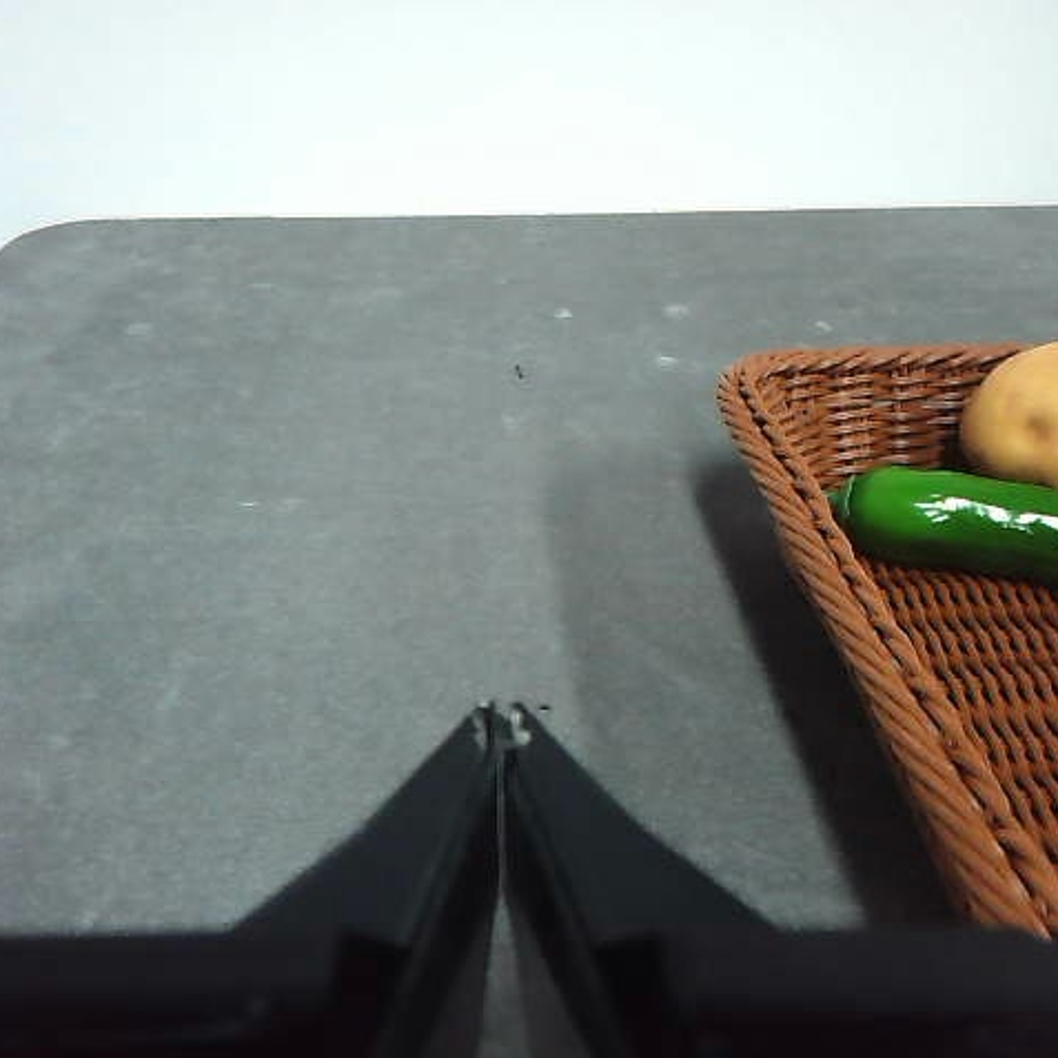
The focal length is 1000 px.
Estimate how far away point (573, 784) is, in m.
0.106
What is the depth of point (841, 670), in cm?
32.0
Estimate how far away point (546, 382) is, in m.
0.504
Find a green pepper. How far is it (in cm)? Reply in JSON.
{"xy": [943, 520], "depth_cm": 32.9}
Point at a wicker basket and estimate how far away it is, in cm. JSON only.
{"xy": [1028, 708], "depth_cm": 28.7}
